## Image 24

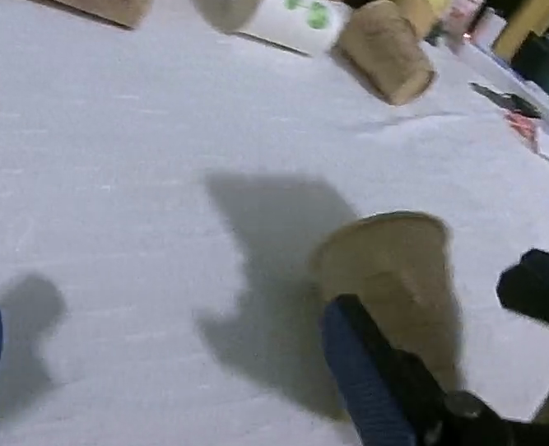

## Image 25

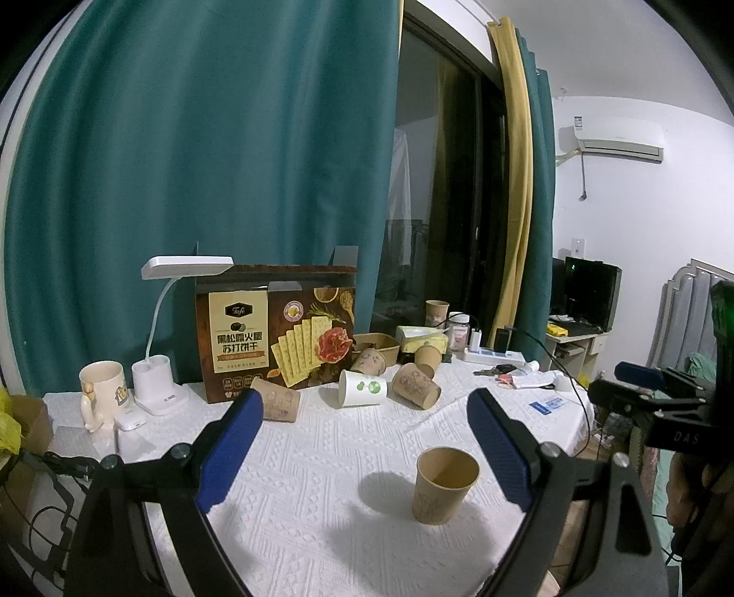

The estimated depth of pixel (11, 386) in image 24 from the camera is 164 mm.
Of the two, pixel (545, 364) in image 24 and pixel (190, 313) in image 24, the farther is pixel (545, 364) in image 24.
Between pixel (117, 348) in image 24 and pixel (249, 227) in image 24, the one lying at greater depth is pixel (249, 227) in image 24.
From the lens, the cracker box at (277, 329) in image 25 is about 522 mm away.
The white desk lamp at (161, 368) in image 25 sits 430 mm from the camera.
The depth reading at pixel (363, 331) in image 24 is 108 mm.
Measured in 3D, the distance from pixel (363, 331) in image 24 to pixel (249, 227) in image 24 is 177 mm.
